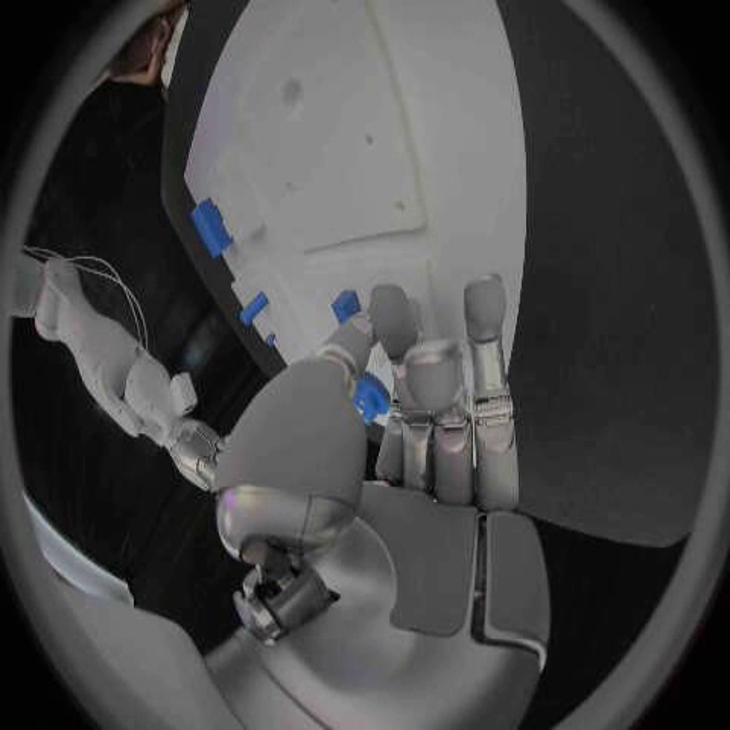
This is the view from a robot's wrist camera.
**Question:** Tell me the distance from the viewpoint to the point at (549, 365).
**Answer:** about 10.1 cm

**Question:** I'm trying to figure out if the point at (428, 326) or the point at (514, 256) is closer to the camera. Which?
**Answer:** the point at (514, 256)

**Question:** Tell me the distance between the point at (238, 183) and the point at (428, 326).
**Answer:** about 18.9 cm

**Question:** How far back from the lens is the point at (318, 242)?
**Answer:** about 13.5 cm

